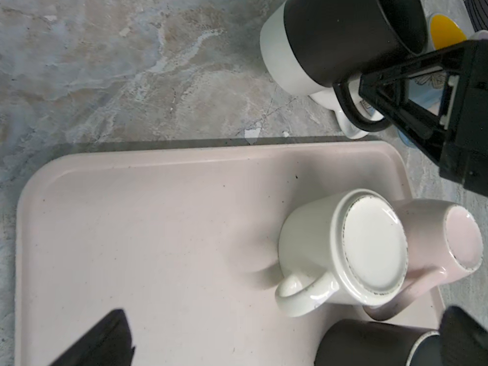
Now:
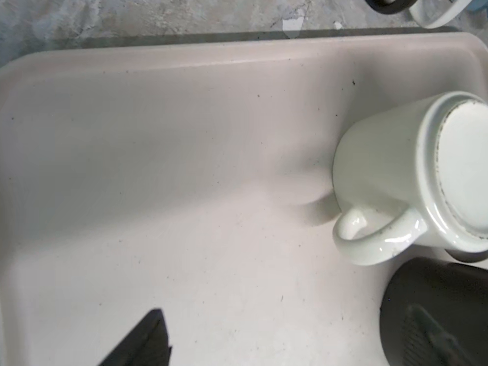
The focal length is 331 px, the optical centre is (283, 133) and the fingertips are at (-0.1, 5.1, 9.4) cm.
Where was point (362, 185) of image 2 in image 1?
[297, 256]
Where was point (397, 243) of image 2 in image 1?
[318, 299]
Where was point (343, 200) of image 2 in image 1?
[285, 269]
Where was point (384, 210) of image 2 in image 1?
[311, 274]
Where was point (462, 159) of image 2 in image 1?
[362, 237]
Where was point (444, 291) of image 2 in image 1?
[362, 344]
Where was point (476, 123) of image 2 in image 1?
[373, 212]
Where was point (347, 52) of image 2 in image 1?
[292, 154]
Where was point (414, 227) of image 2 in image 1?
[330, 287]
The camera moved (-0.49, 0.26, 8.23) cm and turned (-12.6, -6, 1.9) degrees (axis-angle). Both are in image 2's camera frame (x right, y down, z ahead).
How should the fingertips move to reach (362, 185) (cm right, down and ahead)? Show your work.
Same point in image 1: (297, 256)
Lens distortion: small
Without the rotation = (297, 256) rotated by (12.6, 6, -1.9) degrees = (333, 178)
Parallax in x = 333 − 362 = -29 px
Pixels from centre = 333 − 283 = 50 px
Depth = (focal length × move right − pixels from centre × move ahead) ÷ parallax = (331 × (-0.49) − 50 × 8.23) ÷ (-29) = (-162.19 − 411.5) ÷ (-29) = -573.69 ÷ (-29) = 19.8 cm
Right of the camera ≈ 4.7 cm
Down from the camera ≈ 2.9 cm
Offset = (right, down, depth) − fingertips = (4.7, 2.9, 19.8) − (-0.1, 5.1, 9.4) = (4.8, -2.2, 10.4) cm
Between the fingers? no
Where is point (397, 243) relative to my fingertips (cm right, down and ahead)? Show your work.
Same point in image 1: (318, 299)
Lens distortion: small
Without the rotation = (318, 299) rotated by (12.6, 6, -1.9) degrees = (353, 216)
Parallax in x = 353 − 397 = -44 px
Pixels from centre = 353 − 283 = 70 px
Depth = (focal length × move right − pixels from centre × move ahead) ÷ parallax = (331 × (-0.49) − 70 × 8.23) ÷ (-44) = (-162.19 − 576.1) ÷ (-44) = -738.29 ÷ (-44) = 16.8 cm
Right of the camera ≈ 5.8 cm
Down from the camera ≈ 5.2 cm
Offset = (right, down, depth) − fingertips = (5.8, 5.2, 16.8) − (-0.1, 5.1, 9.4) = (5.9, 0.1, 7.4) cm
Between the fingers? no
